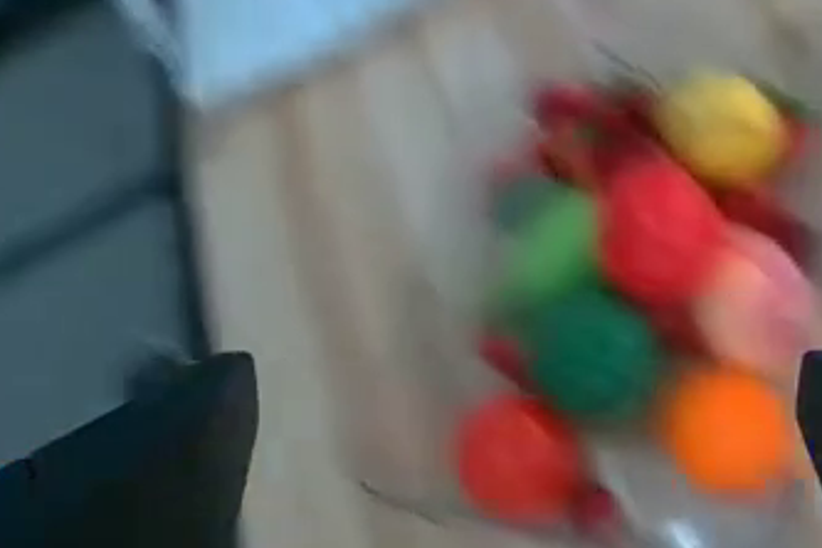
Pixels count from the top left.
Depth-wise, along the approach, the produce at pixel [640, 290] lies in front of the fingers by 22 centimeters.
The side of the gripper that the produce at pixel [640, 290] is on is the right.
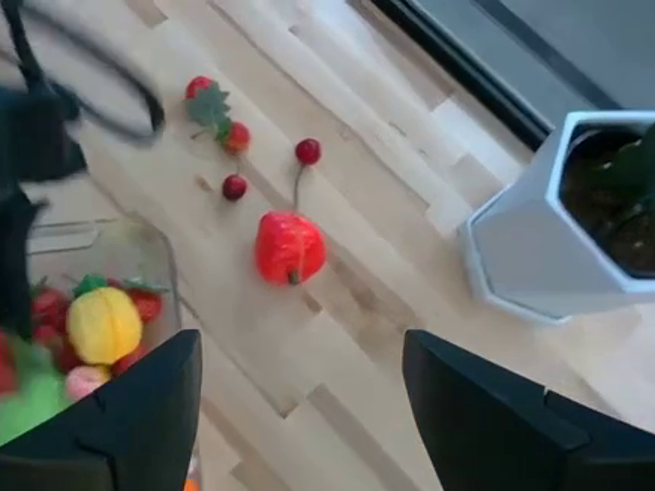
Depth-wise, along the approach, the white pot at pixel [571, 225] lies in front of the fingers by 20 centimeters.
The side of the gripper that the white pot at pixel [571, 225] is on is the right.
